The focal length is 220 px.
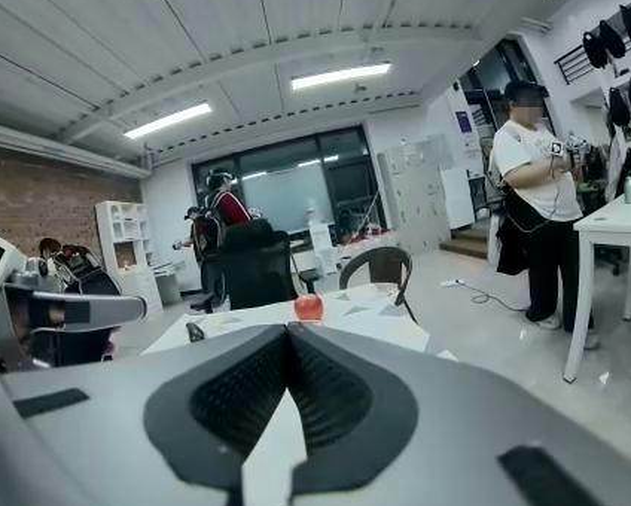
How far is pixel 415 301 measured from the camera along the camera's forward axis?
2.174 meters

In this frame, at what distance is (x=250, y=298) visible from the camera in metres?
1.444

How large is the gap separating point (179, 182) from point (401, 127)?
14.071 feet

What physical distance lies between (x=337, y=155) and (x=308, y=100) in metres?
1.113

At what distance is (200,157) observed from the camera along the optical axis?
11.625 ft

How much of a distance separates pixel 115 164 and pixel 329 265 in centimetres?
387.6

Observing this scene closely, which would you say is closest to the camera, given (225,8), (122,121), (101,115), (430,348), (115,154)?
(430,348)

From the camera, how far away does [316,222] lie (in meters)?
3.576

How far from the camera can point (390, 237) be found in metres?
3.698

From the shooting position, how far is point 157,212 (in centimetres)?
363.6

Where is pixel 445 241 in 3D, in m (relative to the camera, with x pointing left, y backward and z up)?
(-2.138, -3.521, 0.130)

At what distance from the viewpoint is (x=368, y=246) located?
3.696 m

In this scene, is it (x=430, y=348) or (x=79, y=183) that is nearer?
(x=430, y=348)

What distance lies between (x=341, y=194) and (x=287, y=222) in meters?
1.092

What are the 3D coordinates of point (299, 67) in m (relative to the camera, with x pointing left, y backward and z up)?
(0.137, -2.186, 2.247)

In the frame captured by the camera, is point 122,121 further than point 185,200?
No

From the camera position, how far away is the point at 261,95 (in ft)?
8.597

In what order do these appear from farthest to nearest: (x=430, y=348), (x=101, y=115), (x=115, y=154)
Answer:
(x=115, y=154) → (x=101, y=115) → (x=430, y=348)

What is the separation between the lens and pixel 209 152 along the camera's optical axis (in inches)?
138.10

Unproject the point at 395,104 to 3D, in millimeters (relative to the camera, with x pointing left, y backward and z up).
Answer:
(-1540, -3515, 2638)

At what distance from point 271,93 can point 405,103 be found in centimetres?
254.1

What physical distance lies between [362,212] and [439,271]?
180.1 centimetres

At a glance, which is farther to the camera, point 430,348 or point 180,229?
point 180,229
